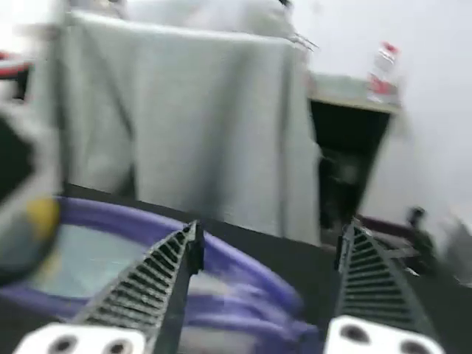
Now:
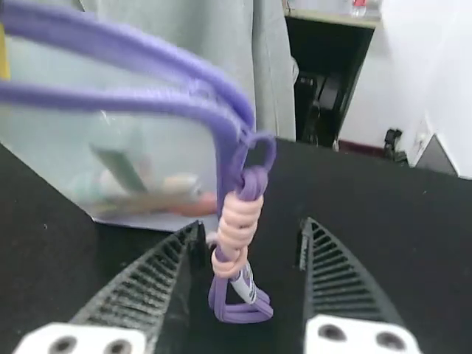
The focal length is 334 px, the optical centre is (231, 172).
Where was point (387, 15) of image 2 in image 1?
[408, 101]
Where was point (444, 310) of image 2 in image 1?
out of view
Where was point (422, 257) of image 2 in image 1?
out of view
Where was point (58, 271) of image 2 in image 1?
out of view
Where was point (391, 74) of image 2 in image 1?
[413, 155]
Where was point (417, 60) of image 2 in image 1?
[439, 144]
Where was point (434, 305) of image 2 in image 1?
out of view
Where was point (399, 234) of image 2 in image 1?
out of view
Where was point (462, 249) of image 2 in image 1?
out of view
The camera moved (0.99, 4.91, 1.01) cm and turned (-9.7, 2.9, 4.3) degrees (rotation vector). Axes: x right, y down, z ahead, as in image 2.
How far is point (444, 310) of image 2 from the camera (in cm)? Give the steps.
In image 1: out of view, so can't triangulate
Depth ≈ 24.5 cm
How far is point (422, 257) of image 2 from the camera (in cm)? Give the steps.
In image 1: out of view, so can't triangulate
Depth ≈ 28.0 cm
